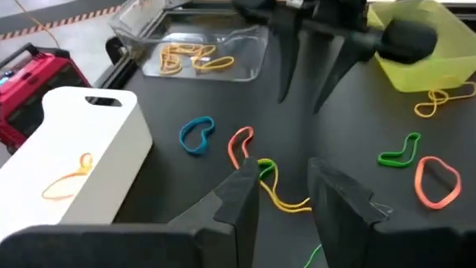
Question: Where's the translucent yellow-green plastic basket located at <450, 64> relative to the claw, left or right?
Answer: right

